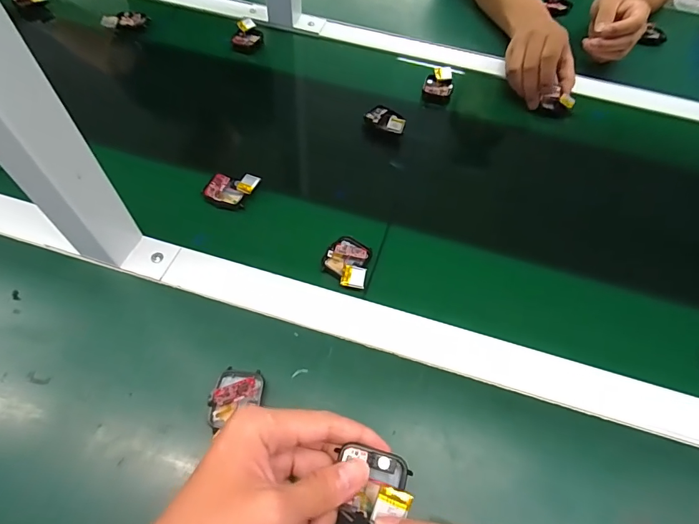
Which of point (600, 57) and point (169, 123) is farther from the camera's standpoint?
point (169, 123)

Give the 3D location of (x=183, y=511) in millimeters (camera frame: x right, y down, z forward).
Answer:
(-85, 127, 209)

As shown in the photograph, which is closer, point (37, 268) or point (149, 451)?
point (149, 451)

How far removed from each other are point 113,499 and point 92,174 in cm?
23.4

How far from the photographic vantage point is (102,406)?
313 mm

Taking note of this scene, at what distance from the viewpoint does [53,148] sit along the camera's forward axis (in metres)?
0.27

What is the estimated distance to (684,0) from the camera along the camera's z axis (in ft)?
6.28

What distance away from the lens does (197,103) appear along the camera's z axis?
1131 mm

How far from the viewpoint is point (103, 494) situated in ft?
0.93

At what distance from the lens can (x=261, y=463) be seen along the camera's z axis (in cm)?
22.3

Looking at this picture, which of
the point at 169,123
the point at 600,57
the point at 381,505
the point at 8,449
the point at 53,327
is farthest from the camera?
the point at 169,123

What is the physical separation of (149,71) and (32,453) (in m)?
0.99

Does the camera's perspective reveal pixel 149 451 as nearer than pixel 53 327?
Yes

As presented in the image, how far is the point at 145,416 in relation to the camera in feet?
1.01

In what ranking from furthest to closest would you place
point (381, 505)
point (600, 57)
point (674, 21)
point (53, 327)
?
point (674, 21) → point (600, 57) → point (53, 327) → point (381, 505)

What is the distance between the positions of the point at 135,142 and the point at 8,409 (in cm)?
92.4

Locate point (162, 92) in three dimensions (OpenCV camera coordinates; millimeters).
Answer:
(-486, -441, 1065)

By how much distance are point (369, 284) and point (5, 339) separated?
305 millimetres

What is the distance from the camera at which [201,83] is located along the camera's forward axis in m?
1.11

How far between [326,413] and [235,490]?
0.215 ft

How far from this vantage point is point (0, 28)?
8.71 inches

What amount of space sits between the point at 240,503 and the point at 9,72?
26.9cm

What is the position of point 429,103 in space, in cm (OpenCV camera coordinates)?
(10.6, -21.0, 54.4)
